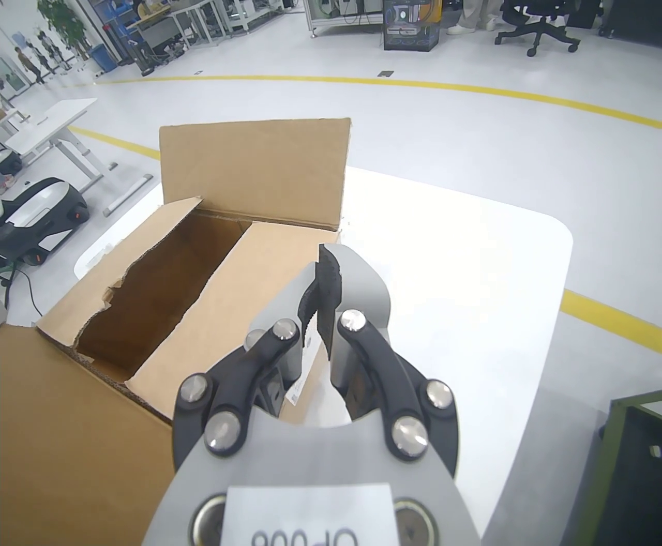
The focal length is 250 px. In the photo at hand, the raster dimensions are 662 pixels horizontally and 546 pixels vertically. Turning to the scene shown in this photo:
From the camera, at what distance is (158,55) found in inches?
154.44

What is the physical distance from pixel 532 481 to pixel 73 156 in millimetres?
3446

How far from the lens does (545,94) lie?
1523 mm

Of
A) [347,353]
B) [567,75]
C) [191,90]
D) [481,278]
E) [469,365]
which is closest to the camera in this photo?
[347,353]

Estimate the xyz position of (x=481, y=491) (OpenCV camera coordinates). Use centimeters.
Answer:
(17.9, 25.1, 25.2)

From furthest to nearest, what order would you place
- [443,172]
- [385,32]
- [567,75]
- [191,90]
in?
1. [191,90]
2. [385,32]
3. [567,75]
4. [443,172]

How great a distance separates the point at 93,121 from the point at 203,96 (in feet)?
6.298

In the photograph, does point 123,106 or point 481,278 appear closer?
point 481,278

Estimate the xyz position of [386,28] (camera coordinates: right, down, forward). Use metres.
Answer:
(0.632, -2.294, 2.228)

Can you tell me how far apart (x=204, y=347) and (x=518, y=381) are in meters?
0.382

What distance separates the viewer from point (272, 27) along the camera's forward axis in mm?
3622

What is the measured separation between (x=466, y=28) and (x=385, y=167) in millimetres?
2239

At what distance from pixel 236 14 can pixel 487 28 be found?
3.777 m

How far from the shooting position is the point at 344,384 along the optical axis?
0.306ft

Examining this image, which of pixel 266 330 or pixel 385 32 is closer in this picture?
pixel 266 330

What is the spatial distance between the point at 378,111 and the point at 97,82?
585.6cm

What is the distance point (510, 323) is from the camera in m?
0.336

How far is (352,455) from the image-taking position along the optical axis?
5.4 cm

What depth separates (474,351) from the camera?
1.083ft

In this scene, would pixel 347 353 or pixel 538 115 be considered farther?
pixel 538 115

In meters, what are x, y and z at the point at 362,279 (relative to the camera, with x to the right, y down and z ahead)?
(0.016, 0.006, 0.101)

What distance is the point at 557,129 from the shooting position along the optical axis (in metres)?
1.335

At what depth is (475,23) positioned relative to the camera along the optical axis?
7.226 ft
